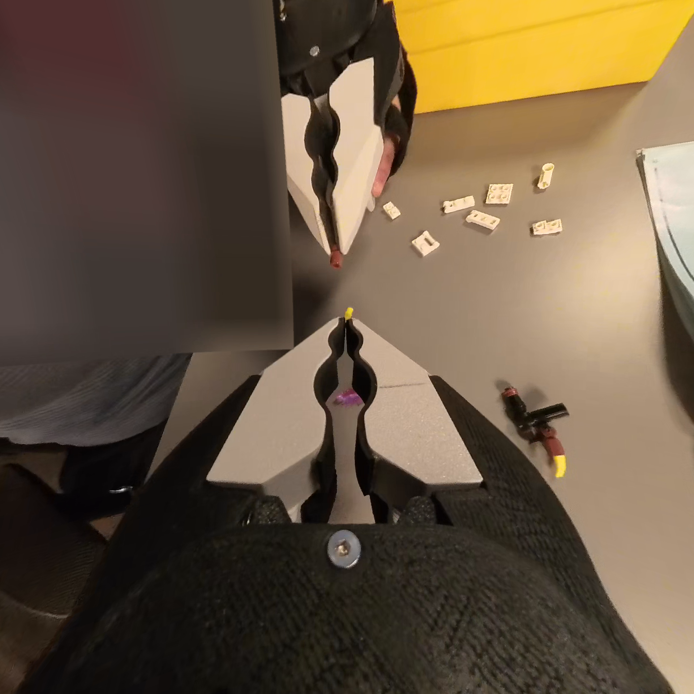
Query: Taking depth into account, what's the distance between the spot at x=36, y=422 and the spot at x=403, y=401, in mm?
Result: 338 mm.
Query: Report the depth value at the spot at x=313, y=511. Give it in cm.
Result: 18.1 cm.
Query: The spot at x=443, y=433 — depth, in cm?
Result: 7.6 cm.
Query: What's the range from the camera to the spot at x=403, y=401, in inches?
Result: 3.4 in.
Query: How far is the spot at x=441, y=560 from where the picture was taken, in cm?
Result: 4.9 cm.
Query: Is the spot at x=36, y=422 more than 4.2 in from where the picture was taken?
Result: Yes.
